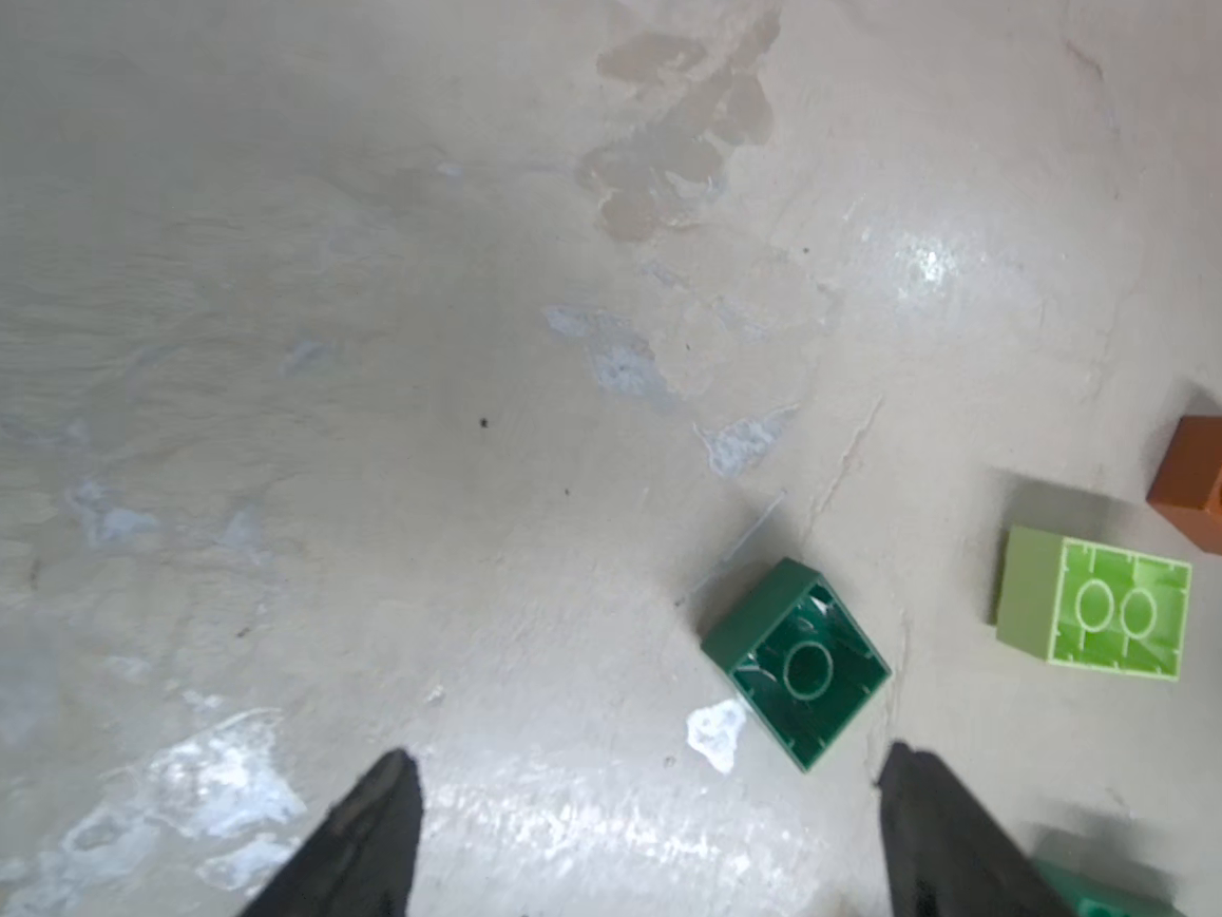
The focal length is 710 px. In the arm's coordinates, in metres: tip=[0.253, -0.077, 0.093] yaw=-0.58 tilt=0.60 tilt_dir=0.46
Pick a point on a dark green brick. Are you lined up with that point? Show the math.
Dark green brick: pixel (797, 664)
Where the gripper would land if lowered vertically: (563, 626)
Gap right in the picture ~ 0.054 m
Gap up in the picture ~ -0.010 m
Picture right, in the arm's axes = (cos(yaw), sin(yaw)) = (cos(-0.58), sin(-0.58)) = (0.836, -0.548)
Picture up, in the arm's axes = (-sin(yaw), cos(yaw)) = (0.548, 0.836)
Move = gap right * picture right + gap up * picture up = 0.054 * (0.836, -0.548) + (-0.010) * (0.548, 0.836) = (0.040, -0.038) m
Target = tip + move = (0.253, -0.077) + (0.040, -0.038) = (0.293, -0.115) m
Length of the move = sqrt(0.040**2 + (-0.038)**2) = 0.055 m
Lined up (within 0.02 m)? 0.055 >= 0.02, so no
